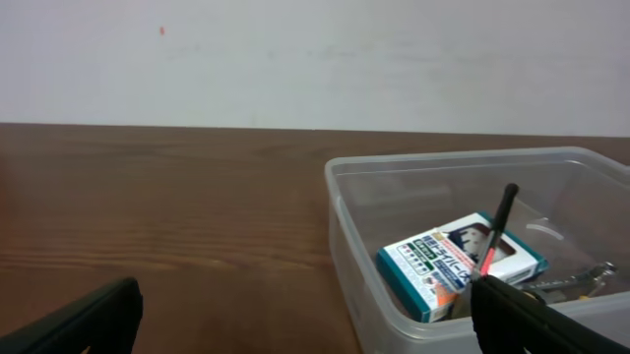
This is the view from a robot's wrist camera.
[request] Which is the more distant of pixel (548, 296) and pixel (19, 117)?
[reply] pixel (19, 117)
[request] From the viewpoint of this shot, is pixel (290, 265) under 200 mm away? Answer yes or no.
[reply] No.
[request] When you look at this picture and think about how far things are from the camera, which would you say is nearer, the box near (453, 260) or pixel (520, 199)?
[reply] box near (453, 260)
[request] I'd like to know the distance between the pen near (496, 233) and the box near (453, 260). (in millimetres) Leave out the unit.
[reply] 54
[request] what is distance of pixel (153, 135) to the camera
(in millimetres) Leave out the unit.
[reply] 567
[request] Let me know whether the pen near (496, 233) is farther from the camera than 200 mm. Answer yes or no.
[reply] Yes.
